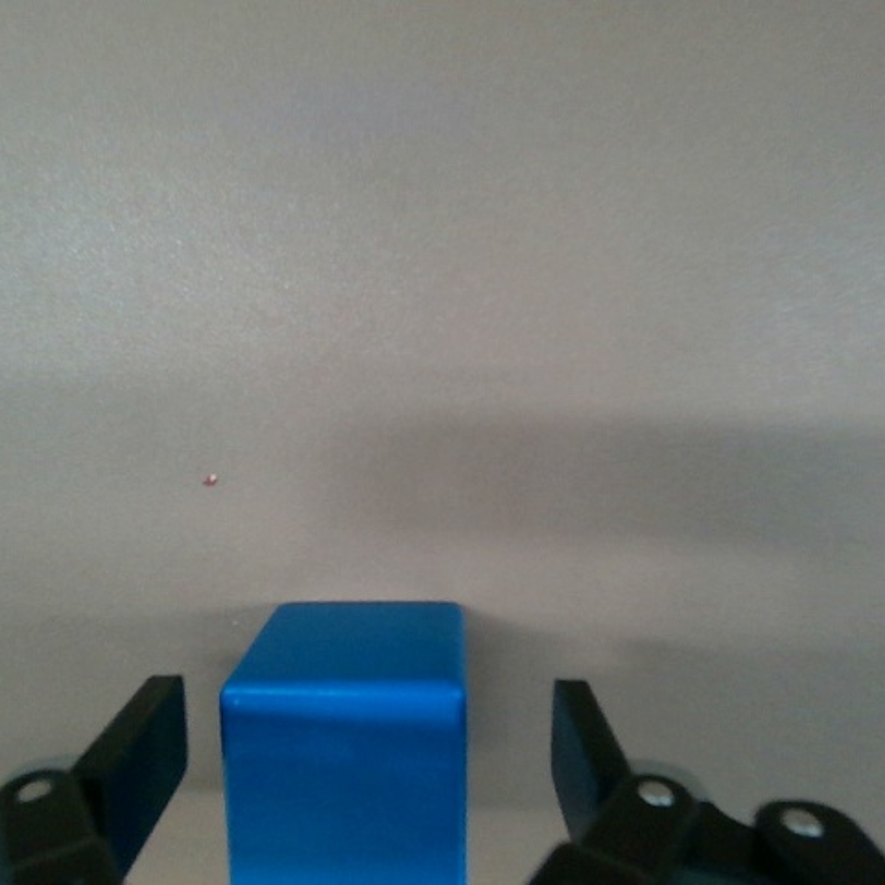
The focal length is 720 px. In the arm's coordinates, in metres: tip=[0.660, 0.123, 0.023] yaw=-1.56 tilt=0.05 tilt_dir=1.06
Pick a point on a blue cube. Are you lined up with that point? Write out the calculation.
Blue cube: pixel (347, 747)
Spot straight below the gripper: (376, 705)
Gap right in the image: about -0.004 m
Gap up in the image: about 0.000 m
Image right, in the arm's axes = (cos(yaw), sin(yaw)) = (cos(-1.56), sin(-1.56)) = (0.011, -1.000)
Image up, in the arm's axes = (-sin(yaw), cos(yaw)) = (1.000, 0.011)
Move = gap right * image right + gap up * image up = -0.004 * (0.011, -1.000) + 0.000 * (1.000, 0.011) = (0.000, 0.004) m
New position = tip + move = (0.660, 0.123) + (0.000, 0.004) = (0.660, 0.127) m
Length of the move = sqrt(0.000^2 + 0.004^2) = 0.004 m
Lined up (within 0.02 m)? 0.004 < 0.02, so yes
